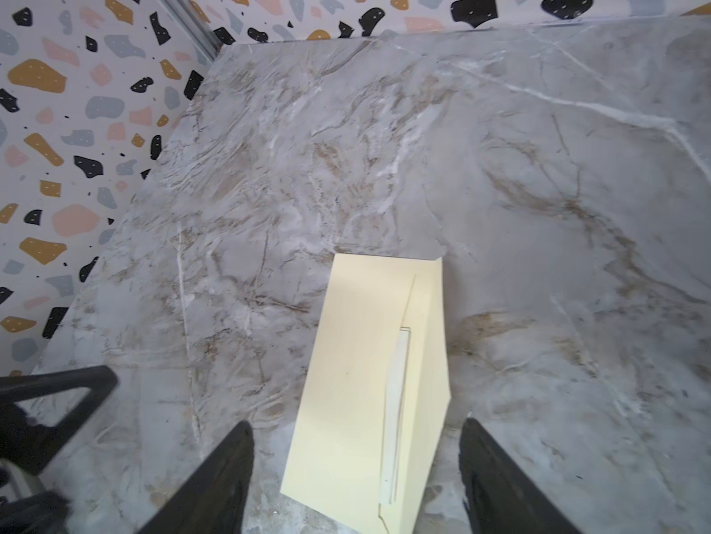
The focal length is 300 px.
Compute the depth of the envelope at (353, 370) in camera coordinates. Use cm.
28.7 centimeters
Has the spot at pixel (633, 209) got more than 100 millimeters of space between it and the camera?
yes
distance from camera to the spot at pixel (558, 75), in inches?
12.0 inches
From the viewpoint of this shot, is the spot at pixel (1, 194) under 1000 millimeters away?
yes
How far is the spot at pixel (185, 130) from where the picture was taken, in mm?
550 millimeters
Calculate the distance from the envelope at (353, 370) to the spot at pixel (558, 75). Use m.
0.349 meters
